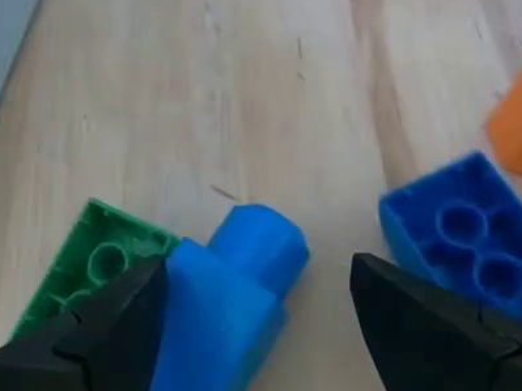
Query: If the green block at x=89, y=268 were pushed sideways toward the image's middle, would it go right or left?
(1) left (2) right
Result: (2) right
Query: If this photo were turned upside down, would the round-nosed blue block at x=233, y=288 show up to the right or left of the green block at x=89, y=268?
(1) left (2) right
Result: (1) left
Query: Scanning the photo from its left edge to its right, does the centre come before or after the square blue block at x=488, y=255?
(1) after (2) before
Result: (2) before
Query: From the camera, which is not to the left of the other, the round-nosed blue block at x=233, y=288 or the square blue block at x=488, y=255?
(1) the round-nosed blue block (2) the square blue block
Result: (2) the square blue block
